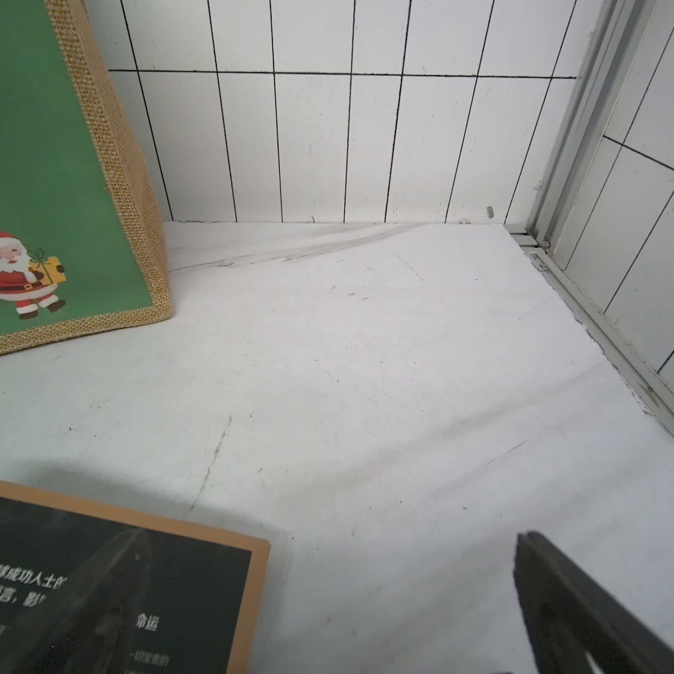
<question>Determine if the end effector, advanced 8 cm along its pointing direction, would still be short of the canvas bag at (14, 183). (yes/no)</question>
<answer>Yes.</answer>
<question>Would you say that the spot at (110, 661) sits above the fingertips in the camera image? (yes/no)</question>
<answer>No.</answer>
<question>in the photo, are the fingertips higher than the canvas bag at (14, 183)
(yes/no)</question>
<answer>No.</answer>
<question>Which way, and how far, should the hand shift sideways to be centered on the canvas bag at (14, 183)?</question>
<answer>0.192 m to the left.</answer>
